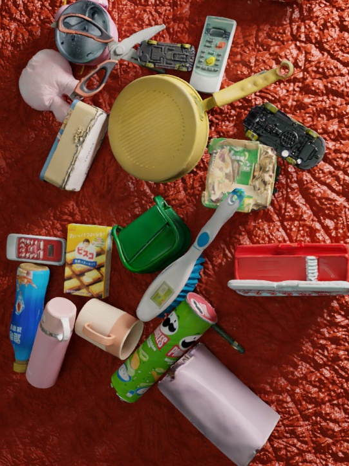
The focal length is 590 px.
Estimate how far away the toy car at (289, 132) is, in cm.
102.4
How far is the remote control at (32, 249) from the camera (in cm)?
121.5
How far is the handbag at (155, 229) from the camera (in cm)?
110.8
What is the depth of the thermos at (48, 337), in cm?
113.6
